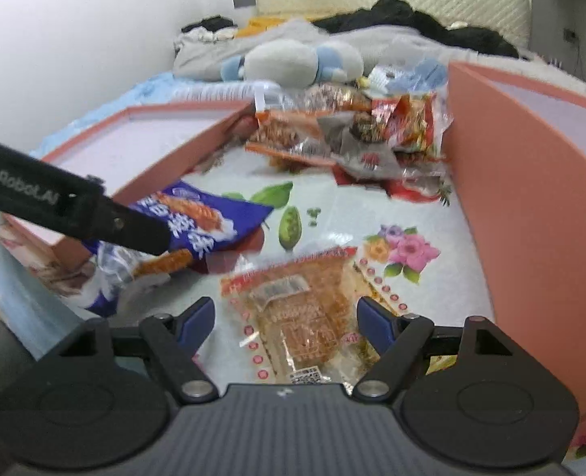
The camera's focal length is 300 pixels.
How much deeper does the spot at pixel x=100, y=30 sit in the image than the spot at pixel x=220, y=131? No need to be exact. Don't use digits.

Six hundred sixty-three millimetres.

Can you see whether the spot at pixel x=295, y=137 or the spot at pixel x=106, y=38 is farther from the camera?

The spot at pixel x=106, y=38.

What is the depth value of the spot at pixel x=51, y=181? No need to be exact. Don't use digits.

Eighty-four millimetres.

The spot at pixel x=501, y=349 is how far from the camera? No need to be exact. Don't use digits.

Sixty-seven millimetres.

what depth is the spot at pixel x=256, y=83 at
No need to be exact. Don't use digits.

Four hundred twenty-six millimetres.

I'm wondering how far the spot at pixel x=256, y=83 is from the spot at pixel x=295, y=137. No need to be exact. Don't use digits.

One hundred ninety-two millimetres.

